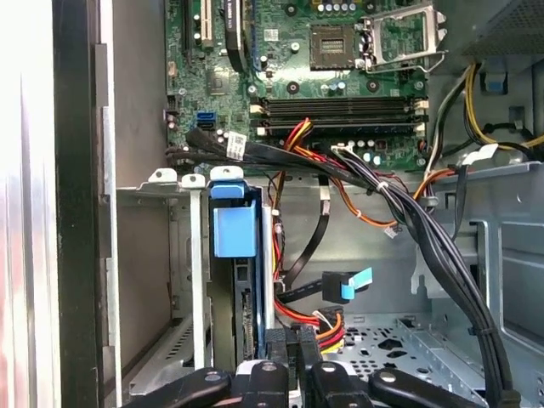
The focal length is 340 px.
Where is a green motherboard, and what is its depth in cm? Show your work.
Pixel: (303, 44)
Opposite edges: (167, 85), (426, 85)
Span in the image = 426 - 167 = 259 px
Actual span ~ 24.4 cm
Depth = focal length * actual span / span in the image = 340 * 24.4 / 259 = 32.0 cm
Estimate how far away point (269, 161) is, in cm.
24.9
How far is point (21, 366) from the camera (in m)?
0.342
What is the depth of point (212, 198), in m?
0.175
